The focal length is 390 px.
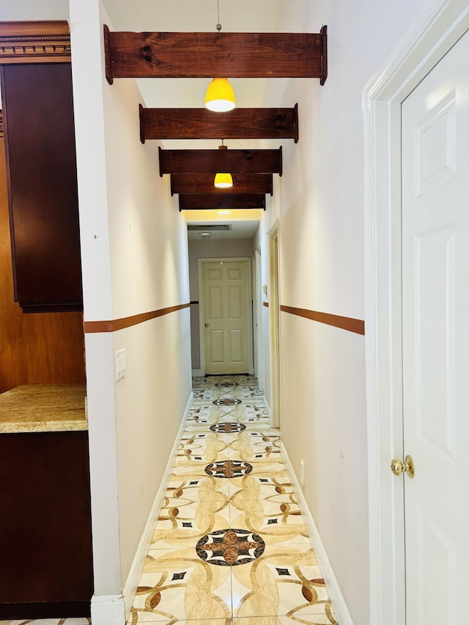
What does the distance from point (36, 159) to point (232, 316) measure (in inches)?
217

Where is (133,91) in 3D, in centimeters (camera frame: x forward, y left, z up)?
(221, 57, 124)

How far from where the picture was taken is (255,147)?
4762mm

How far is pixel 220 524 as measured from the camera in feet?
8.16

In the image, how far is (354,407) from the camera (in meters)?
1.45

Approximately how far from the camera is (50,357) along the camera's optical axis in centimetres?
250

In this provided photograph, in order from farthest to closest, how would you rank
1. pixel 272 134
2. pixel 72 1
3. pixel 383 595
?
pixel 272 134 > pixel 72 1 > pixel 383 595

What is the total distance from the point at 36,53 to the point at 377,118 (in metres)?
1.52

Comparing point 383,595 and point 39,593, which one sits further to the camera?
point 39,593

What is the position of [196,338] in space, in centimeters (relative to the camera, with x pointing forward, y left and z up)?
(716, 70, -47)

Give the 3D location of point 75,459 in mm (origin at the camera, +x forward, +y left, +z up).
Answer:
(1796, 726, -671)

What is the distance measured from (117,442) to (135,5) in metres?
2.82

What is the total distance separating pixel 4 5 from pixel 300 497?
3.64m

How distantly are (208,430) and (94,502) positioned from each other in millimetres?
2566

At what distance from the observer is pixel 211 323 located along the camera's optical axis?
23.6 feet

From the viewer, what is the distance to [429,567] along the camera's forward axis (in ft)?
3.52

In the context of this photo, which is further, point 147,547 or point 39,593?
point 147,547

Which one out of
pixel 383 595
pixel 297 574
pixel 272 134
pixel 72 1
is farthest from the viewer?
pixel 272 134

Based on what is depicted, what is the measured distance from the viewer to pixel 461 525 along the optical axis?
3.00 ft

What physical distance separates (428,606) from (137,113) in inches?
101

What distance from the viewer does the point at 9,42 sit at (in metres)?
1.71

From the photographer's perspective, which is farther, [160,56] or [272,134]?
[272,134]

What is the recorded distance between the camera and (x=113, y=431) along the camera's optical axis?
1.70m
